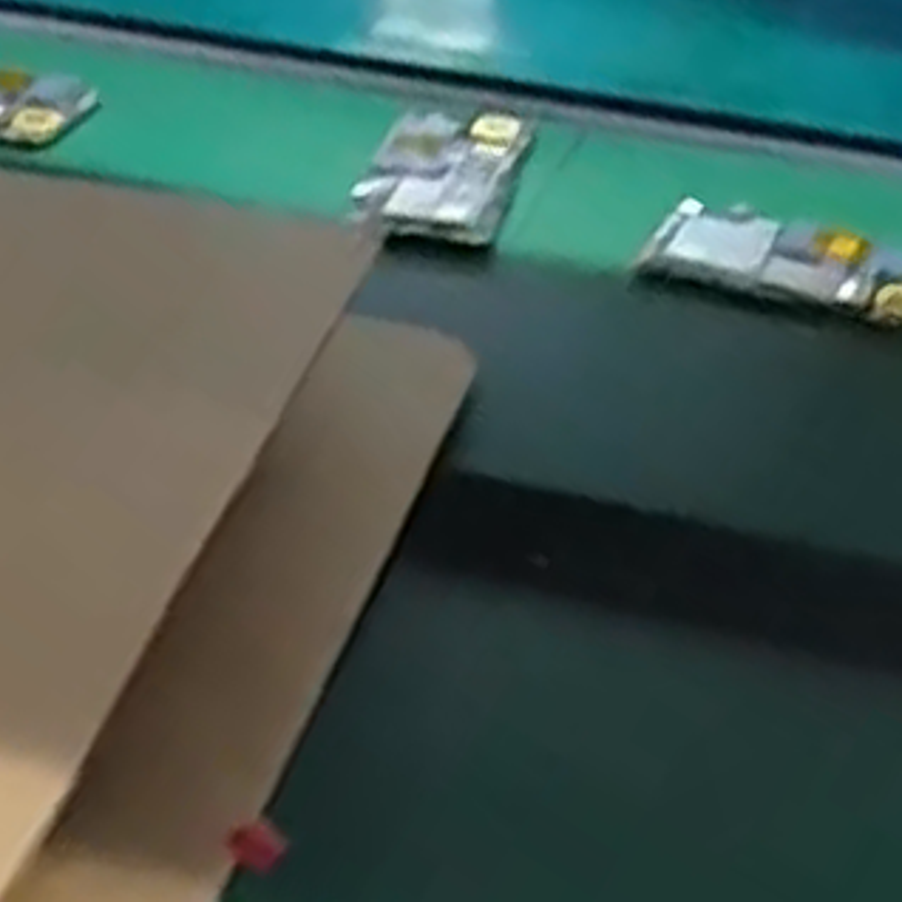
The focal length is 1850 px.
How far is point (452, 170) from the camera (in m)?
0.86
